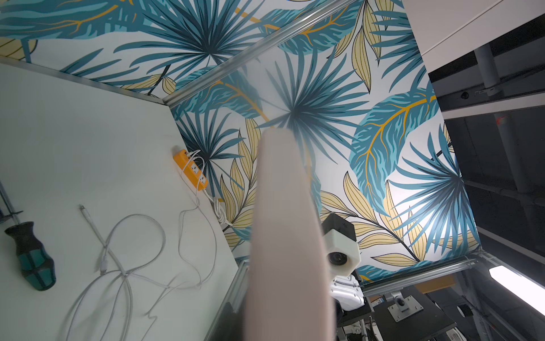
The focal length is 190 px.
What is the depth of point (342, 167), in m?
0.76
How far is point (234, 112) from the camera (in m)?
0.80
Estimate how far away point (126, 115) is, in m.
0.56
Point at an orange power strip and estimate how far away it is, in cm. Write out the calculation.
Pixel: (194, 173)
Opposite edges: (178, 153), (204, 188)
Size in pixels = sqrt((204 - 178)^2 + (188 - 153)^2) = 44 px
Physical size: about 15.8 cm
Depth = focal length * physical size / size in pixels = 190 * 15.8 / 44 = 68.2 cm
